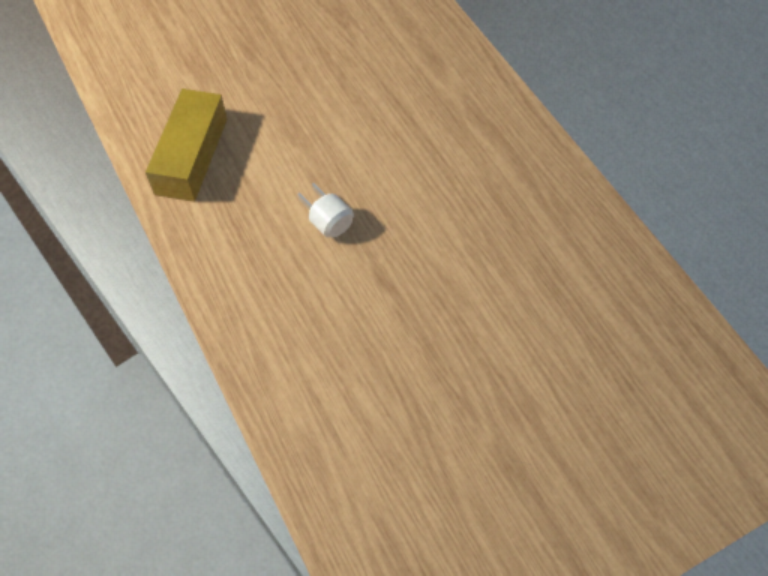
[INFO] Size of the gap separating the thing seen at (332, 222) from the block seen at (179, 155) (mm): 74
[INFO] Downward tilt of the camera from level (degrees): 60
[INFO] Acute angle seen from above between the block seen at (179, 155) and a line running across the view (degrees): 78
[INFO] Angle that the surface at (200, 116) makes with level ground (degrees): 0
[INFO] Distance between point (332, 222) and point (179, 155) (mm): 121
